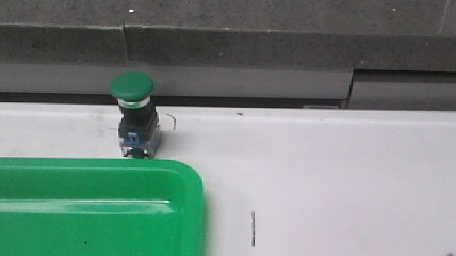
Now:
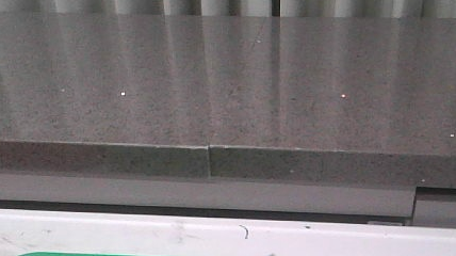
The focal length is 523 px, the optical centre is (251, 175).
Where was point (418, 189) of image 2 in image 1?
[356, 71]
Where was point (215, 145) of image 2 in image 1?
[131, 25]
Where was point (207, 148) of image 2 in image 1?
[121, 29]
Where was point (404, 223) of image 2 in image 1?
[340, 106]
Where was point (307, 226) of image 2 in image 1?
[239, 113]
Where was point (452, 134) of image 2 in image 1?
[394, 8]
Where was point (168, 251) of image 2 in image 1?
[88, 146]
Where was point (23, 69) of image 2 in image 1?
out of view
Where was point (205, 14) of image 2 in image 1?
out of view
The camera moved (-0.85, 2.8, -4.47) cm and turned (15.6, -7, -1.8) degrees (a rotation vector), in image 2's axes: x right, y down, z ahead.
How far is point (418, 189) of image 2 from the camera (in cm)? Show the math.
In image 1: (356, 71)
Lens distortion: small
Corrected for the turn = (356, 71) rotated by (-15.6, 7, 1.8) degrees = (424, 218)
Parallax in y = 218 - 189 = 29 px
Pixels from centre = 218 - 175 = 43 px
Depth = (focal length · move down - pixels from centre · move ahead) / parallax = (523 · 2.8 - 43 · (-4.47)) / 29 = (1464.4 - (-192.21)) / 29 = 1656.61 / 29 = 57.1 cm
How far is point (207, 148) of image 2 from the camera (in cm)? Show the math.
In image 1: (121, 29)
Lens distortion: small
Corrected for the turn = (121, 29) rotated by (-15.6, 7, 1.8) degrees = (193, 174)
Parallax in y = 174 - 148 = 26 px
Pixels from centre = 174 - 175 = -1 px
Depth = (focal length · move down - pixels from centre · move ahead) / parallax = (523 · 2.8 - (-1) · (-4.47)) / 26 = (1464.4 - 4.47) / 26 = 1459.93 / 26 = 56.2 cm
